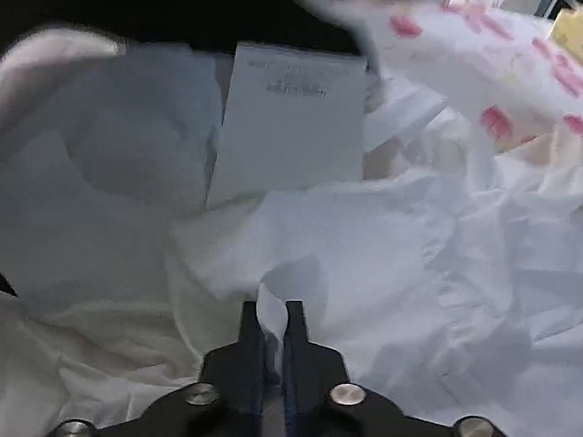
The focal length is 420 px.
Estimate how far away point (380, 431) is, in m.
0.07
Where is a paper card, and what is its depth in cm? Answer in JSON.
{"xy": [295, 109], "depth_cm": 16.4}
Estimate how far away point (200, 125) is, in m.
0.17
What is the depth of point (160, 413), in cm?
7.2
